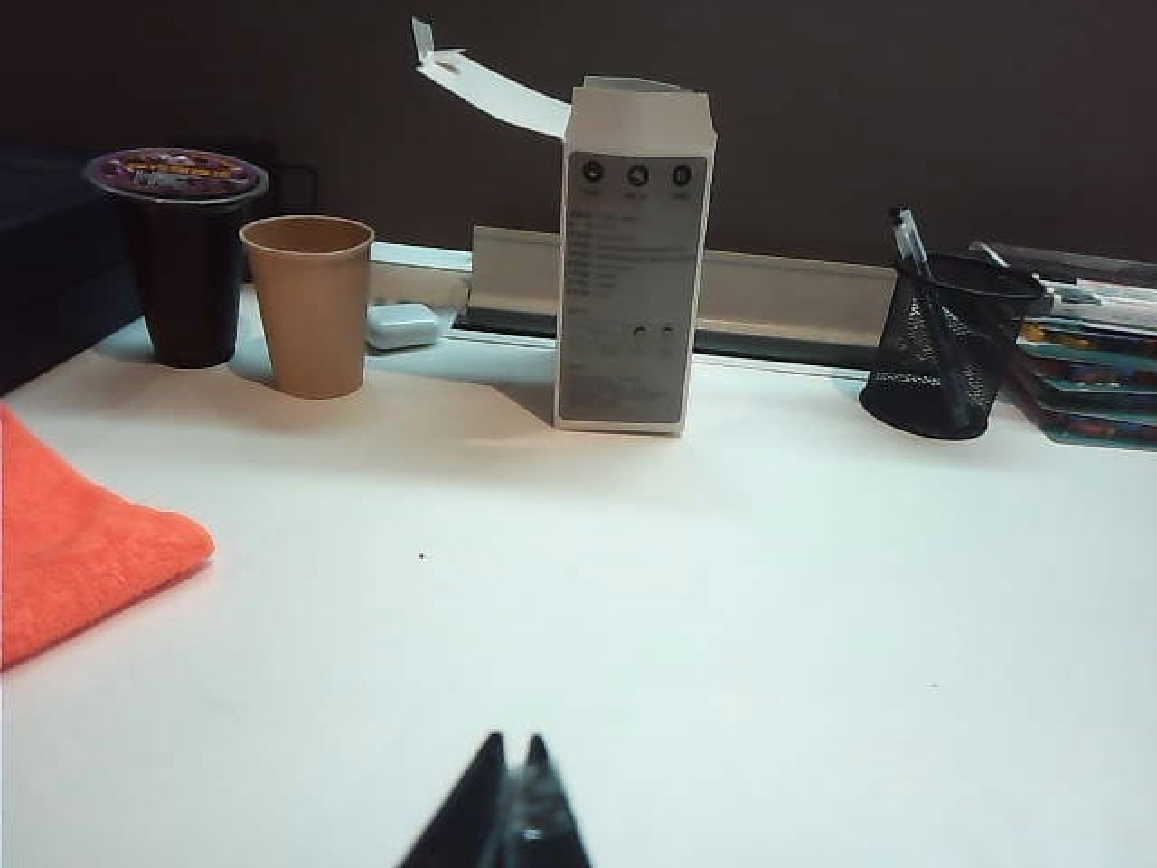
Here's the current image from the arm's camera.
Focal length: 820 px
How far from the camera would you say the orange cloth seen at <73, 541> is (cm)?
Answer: The depth is 34.0 cm.
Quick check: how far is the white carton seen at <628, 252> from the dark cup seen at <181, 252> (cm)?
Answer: Roughly 25.3 cm.
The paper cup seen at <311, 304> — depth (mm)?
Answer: About 466 mm.
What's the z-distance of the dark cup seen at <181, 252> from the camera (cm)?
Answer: Close to 46.7 cm.
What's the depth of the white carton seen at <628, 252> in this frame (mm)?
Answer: That's 442 mm.
